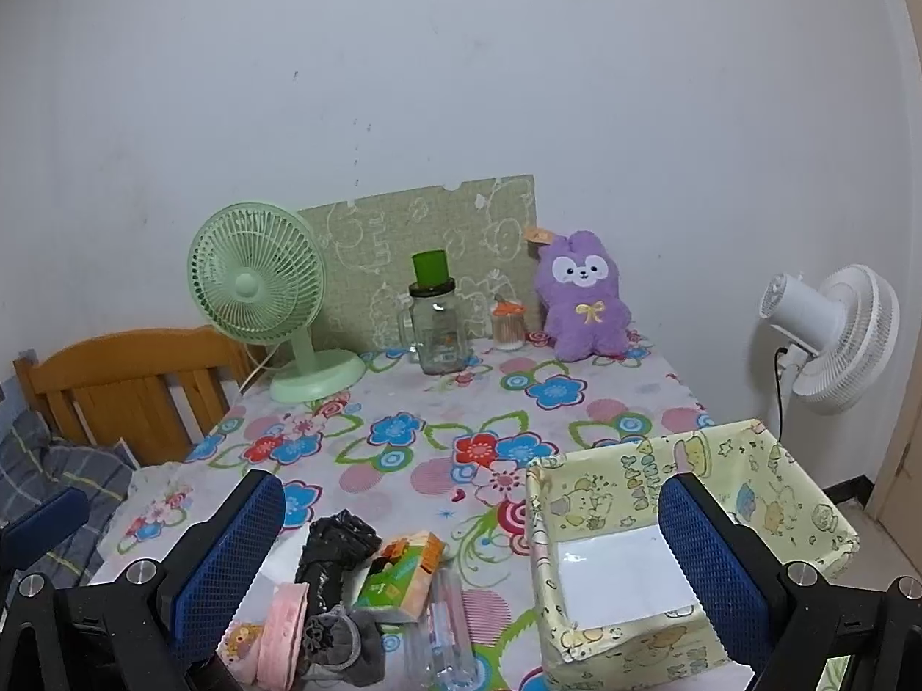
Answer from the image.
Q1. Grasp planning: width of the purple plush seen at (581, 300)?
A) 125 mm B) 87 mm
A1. A

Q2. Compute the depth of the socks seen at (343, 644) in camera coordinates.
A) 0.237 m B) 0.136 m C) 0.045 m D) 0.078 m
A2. A

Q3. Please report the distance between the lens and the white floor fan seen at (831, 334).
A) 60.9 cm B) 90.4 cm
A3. A

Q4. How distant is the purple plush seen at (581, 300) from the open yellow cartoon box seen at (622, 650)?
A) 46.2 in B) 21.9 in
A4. B

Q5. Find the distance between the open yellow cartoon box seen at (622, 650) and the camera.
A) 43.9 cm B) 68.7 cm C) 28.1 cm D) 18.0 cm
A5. D

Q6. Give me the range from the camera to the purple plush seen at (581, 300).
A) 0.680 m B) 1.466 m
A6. A

